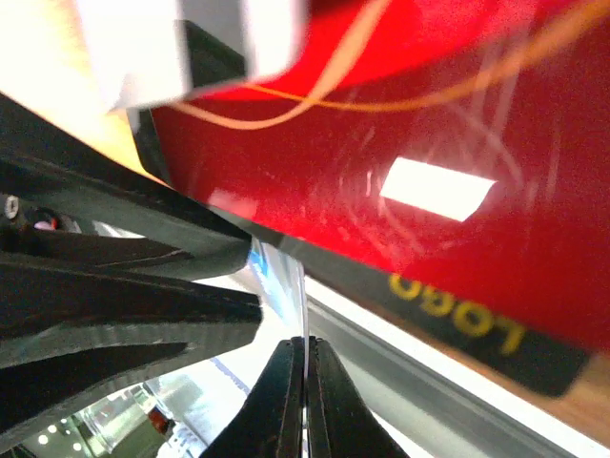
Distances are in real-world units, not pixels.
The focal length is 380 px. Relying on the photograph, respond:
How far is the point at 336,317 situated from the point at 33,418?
84 millimetres

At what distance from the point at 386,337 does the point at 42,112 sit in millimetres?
212

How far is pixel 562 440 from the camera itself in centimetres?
8.5

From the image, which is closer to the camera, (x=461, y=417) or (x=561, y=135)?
(x=561, y=135)

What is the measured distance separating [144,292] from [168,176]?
0.034 metres

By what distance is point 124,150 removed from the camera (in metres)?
0.141

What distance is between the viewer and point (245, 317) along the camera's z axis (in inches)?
3.00

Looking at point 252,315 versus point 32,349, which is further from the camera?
point 252,315

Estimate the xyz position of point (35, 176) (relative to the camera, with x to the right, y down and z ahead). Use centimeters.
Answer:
(-4.9, -0.9, 6.8)

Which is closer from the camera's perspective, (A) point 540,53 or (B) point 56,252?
(A) point 540,53

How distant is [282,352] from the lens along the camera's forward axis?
83 millimetres

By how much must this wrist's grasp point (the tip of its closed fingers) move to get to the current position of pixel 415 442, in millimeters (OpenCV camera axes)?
(29, 23, 2)

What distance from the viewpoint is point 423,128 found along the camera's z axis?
0.165 feet

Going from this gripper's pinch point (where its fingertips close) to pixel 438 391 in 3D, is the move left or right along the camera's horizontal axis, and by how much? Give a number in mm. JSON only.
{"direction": "right", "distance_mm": 38}

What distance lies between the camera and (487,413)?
3.89 inches

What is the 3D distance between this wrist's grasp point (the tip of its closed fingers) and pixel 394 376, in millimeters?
33

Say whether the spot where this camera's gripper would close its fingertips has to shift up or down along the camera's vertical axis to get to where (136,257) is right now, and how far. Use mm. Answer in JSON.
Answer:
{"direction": "up", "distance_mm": 26}

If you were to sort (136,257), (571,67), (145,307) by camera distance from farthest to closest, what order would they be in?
(136,257)
(145,307)
(571,67)

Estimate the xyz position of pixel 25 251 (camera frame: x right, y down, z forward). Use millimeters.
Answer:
(-72, 7, 97)

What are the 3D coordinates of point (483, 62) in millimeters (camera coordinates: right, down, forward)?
(20, -18, 42)

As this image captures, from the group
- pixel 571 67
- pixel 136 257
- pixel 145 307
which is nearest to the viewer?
pixel 571 67

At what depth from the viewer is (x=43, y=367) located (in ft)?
0.255

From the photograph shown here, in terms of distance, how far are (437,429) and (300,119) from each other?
0.088 meters

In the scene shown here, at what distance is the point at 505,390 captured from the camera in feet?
0.211

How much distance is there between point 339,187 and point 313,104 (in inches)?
0.55

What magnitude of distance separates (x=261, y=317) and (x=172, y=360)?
0.069 feet

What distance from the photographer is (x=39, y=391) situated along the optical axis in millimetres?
75
